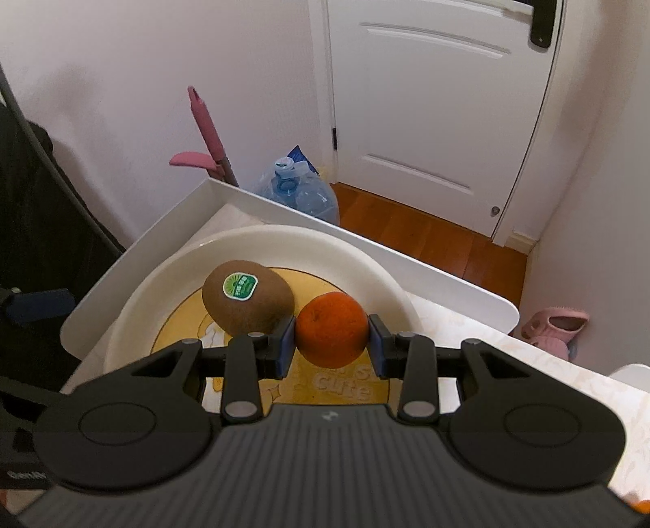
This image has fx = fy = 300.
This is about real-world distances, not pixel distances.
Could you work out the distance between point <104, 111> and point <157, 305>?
540 mm
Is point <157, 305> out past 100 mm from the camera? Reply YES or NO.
YES
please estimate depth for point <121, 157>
538 mm
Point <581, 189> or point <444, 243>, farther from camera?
point <444, 243>
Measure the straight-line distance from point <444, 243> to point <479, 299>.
1070 mm
